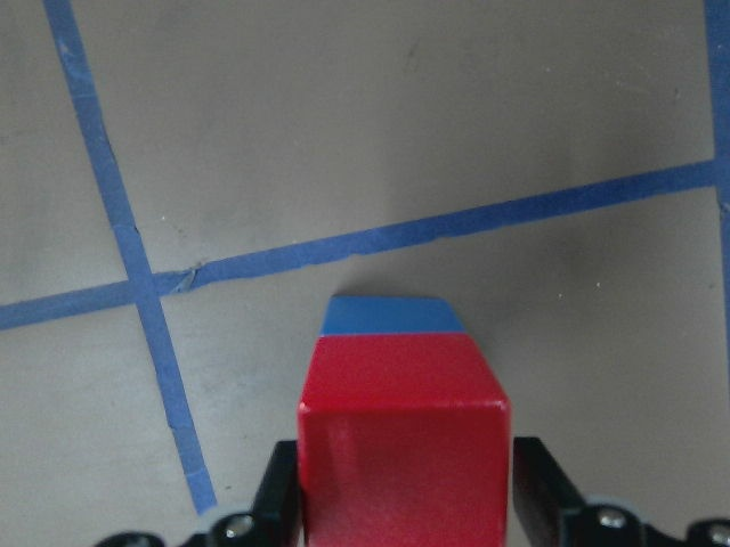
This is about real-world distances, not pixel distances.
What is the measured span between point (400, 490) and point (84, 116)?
17.8 cm

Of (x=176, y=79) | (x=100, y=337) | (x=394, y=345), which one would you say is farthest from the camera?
(x=100, y=337)

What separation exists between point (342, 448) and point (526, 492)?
0.178ft

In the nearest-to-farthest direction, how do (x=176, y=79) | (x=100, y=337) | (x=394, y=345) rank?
(x=394, y=345) < (x=176, y=79) < (x=100, y=337)

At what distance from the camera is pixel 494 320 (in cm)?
21.8

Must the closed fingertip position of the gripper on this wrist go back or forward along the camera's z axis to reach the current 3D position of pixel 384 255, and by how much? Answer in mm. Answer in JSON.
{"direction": "forward", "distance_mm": 53}

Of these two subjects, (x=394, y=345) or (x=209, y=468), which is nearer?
(x=394, y=345)

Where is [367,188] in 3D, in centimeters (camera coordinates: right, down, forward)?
(0.0, -3.3, 20.8)

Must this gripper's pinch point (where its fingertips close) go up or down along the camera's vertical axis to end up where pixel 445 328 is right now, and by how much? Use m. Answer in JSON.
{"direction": "up", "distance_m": 0.039}

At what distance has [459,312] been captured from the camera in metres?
0.22

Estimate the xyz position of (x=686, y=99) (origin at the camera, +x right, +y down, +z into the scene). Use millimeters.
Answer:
(121, -66, 201)

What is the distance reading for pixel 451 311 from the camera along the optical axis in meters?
0.20

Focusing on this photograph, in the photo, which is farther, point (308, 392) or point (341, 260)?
point (341, 260)

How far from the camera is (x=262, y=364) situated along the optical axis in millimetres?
222

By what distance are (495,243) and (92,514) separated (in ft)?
0.70

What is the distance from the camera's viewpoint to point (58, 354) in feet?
0.73

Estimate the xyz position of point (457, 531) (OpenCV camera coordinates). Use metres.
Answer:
(0.022, 0.061, 0.126)

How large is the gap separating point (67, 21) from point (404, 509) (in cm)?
20.4

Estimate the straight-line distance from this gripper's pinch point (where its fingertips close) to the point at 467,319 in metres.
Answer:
0.08

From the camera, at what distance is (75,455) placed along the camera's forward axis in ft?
0.76

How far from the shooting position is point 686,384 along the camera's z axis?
0.22 metres

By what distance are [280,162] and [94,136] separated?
72mm

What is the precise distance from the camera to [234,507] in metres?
0.24

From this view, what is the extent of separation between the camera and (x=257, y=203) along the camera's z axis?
0.21m

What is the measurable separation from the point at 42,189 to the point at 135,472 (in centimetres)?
12.6

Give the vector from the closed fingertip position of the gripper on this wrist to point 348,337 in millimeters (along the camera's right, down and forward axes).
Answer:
(-18, -38, 4)

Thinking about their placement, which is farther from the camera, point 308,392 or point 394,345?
point 394,345
